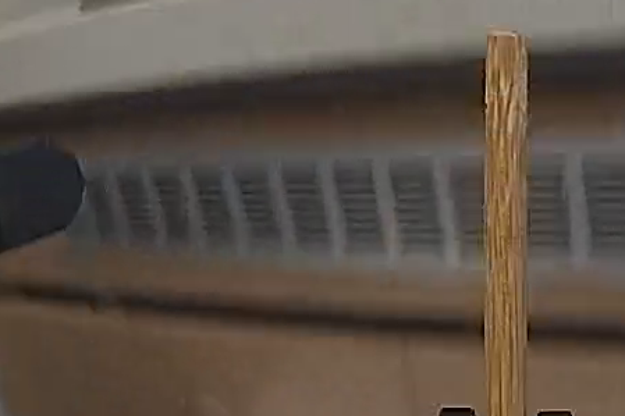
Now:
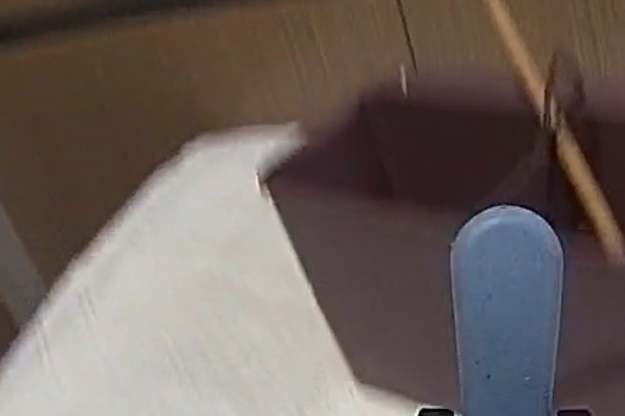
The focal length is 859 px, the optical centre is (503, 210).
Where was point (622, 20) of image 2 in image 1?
[622, 411]
